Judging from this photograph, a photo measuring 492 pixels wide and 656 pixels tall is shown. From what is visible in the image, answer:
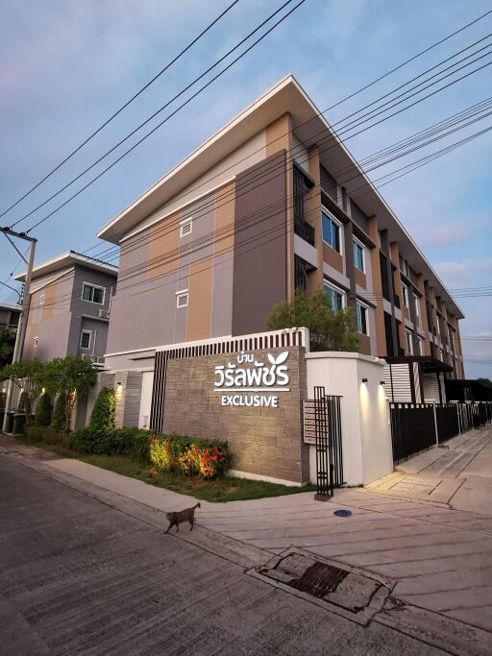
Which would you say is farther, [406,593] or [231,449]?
[231,449]

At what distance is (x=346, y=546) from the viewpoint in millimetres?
4988

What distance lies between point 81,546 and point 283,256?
446 inches

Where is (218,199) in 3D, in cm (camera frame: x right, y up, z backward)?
(-140, 659, -1720)

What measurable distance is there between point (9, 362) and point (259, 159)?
35479 millimetres

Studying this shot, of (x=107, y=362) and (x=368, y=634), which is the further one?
(x=107, y=362)

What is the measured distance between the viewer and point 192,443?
31.3 ft

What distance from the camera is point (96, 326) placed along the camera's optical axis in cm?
2900

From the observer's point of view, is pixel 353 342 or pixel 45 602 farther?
pixel 353 342

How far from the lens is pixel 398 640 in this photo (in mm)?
3123

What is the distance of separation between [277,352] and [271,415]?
166 centimetres

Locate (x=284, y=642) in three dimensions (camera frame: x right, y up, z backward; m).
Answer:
(0.35, -2.86, -3.05)

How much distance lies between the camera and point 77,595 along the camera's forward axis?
380 cm

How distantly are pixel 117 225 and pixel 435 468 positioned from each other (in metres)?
22.3

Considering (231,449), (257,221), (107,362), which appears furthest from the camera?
(107,362)

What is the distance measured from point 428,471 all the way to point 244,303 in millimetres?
9004

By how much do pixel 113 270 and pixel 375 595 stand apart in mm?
30310

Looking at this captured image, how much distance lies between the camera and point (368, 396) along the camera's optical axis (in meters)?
8.88

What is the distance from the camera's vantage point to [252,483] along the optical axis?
330 inches

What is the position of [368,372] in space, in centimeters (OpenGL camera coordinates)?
(331, -119, -908)

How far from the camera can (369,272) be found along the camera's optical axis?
2170 cm

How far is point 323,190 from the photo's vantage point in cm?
1673

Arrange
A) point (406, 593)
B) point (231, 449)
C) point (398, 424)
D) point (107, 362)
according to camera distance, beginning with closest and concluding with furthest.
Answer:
point (406, 593) → point (231, 449) → point (398, 424) → point (107, 362)
